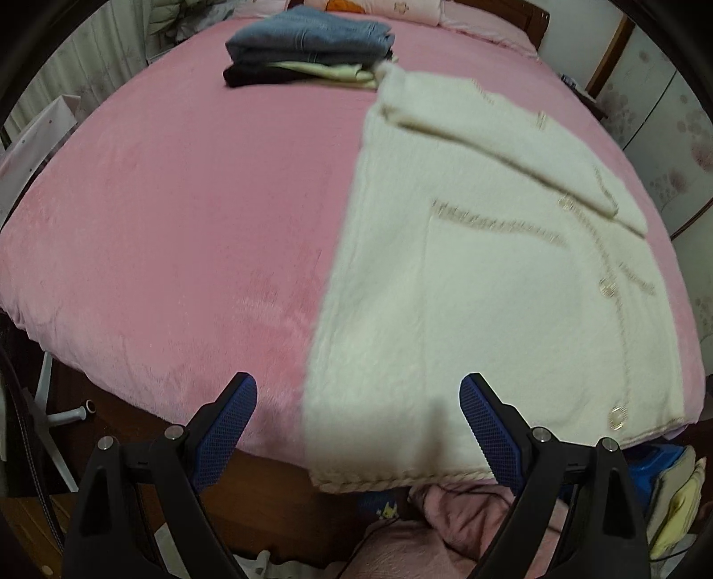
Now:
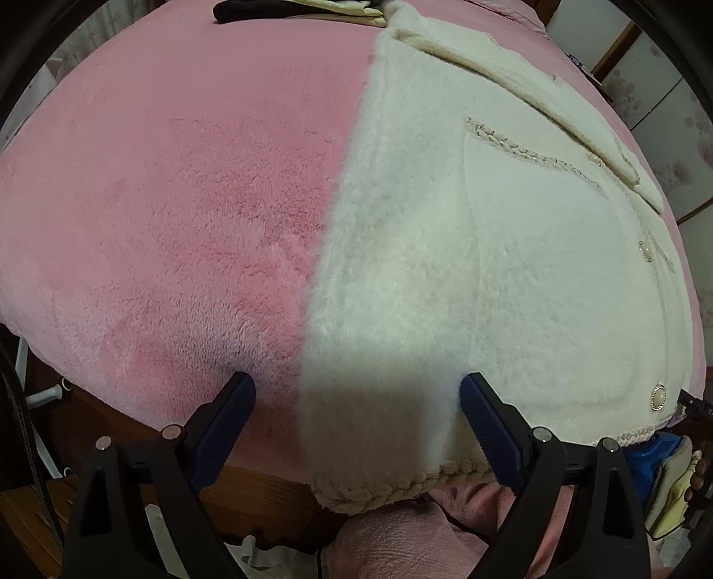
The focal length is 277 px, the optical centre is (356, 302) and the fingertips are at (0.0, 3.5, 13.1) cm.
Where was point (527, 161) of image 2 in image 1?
[483, 231]
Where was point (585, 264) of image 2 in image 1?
[532, 316]
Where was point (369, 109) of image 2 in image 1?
[352, 212]
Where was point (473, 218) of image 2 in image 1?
[425, 292]
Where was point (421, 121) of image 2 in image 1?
[393, 213]
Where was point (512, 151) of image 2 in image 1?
[471, 224]
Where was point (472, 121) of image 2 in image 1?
[437, 202]
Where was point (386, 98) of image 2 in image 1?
[366, 197]
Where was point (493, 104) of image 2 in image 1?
[463, 174]
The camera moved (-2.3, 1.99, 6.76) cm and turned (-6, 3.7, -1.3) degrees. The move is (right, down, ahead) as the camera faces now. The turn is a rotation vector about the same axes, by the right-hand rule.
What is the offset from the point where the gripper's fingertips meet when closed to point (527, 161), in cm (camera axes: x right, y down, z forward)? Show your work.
In image 1: (483, 231)
Lens distortion: too large to triangulate
Depth ≈ 16.1 cm
Right of the camera ≈ 13.0 cm
Down from the camera ≈ -10.7 cm
From the fingertips = (right, down, depth) - fingertips = (13.0, -10.7, 16.1) - (0.0, 3.5, 13.1) = (13.0, -14.2, 3.0) cm
Is that point where the fingertips would close? no
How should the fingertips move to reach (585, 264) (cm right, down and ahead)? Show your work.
In image 1: (532, 316)
Lens distortion: too large to triangulate
Depth ≈ 14.5 cm
Right of the camera ≈ 16.3 cm
Down from the camera ≈ -2.7 cm
From the fingertips = (right, down, depth) - fingertips = (16.3, -2.7, 14.5) - (0.0, 3.5, 13.1) = (16.3, -6.2, 1.4) cm
Is that point where the fingertips would close? no
